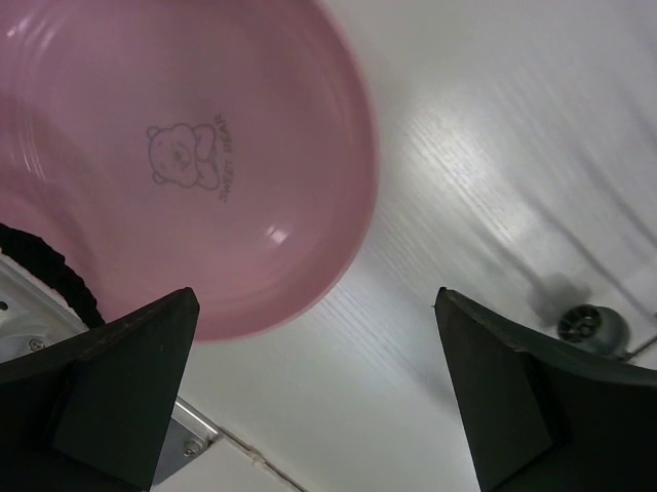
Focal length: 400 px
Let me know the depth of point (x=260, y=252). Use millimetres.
About 225 mm from the camera.
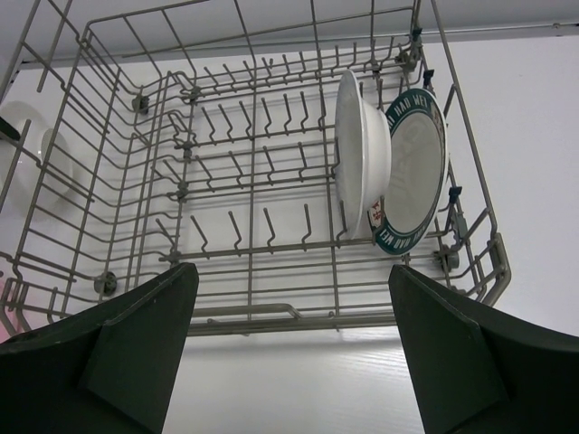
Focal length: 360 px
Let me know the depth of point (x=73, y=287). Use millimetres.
About 526 mm from the camera.
